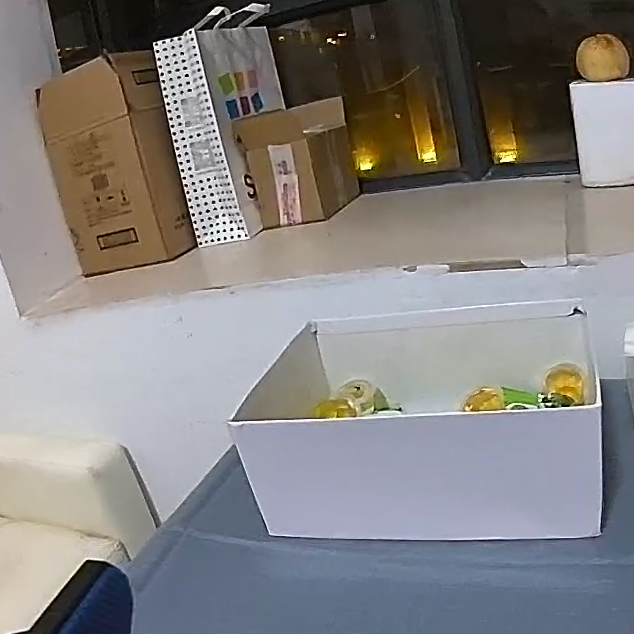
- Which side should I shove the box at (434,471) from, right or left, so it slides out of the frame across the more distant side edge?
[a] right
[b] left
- [a]
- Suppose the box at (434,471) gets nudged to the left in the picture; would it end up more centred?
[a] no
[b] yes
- [b]
